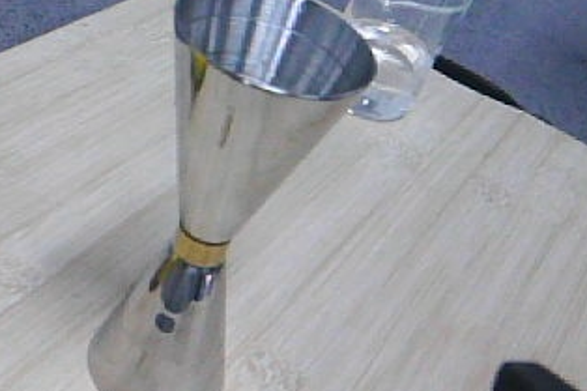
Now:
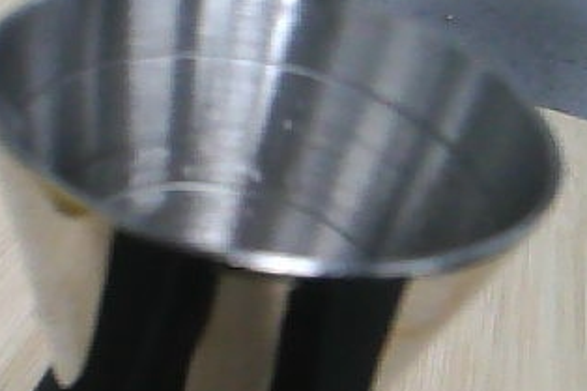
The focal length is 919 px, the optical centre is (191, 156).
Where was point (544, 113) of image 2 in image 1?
[578, 144]
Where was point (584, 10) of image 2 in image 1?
out of view
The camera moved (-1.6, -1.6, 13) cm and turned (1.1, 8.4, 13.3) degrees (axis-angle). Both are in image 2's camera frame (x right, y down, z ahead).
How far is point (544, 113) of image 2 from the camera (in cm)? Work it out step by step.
In image 1: (578, 144)
Lens distortion: small
With the camera's turn undone = (578, 144) rotated by (-1.1, -8.4, -13.3) degrees = (418, 92)
Shift in x = 418 - 544 = -126 px
Pixels from centre = 418 - 191 = 227 px
Depth = (focal length · move right - pixels from centre · move ahead) / shift = (919 · (-1.6) - 227 · 13) / (-126) = (-1470.4 - 2951) / (-126) = -4421.4 / (-126) = 35.1 cm
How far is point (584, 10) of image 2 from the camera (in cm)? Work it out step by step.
In image 1: out of view, so can't triangulate
Estimated depth ≈ 49.6 cm
